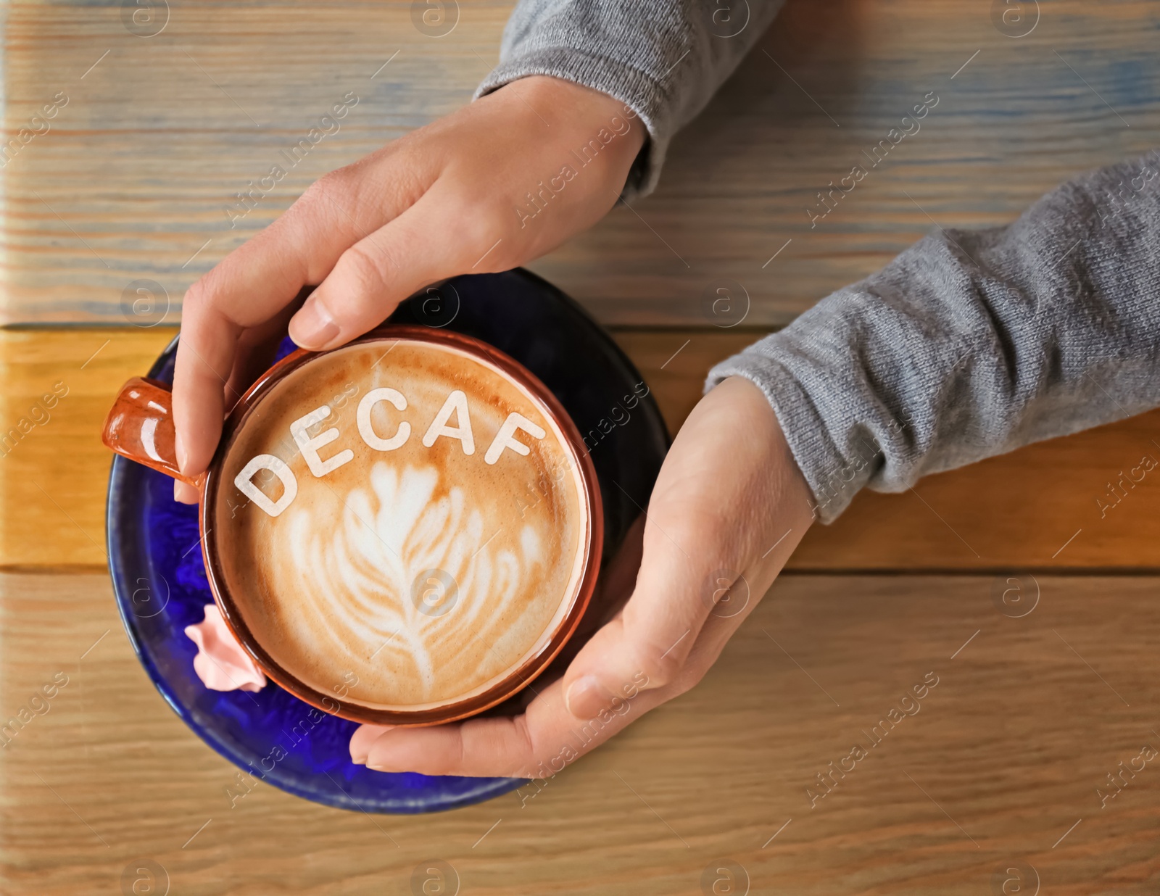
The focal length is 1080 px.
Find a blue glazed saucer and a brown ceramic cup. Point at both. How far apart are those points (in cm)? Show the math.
Blue glazed saucer: pixel (275, 712), depth ≈ 29.0 cm
Brown ceramic cup: pixel (336, 535), depth ≈ 26.8 cm
Difference across the image ≈ 5.3 cm
Depth difference = 29.0 - 26.8 = 2.2 cm
Total distance = √(difference across the image² + depth difference²) = √(5.3² + 2.2²) = 5.7 cm
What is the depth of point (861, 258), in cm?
31.9
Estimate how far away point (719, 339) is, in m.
0.314
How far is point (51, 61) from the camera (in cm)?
32.0
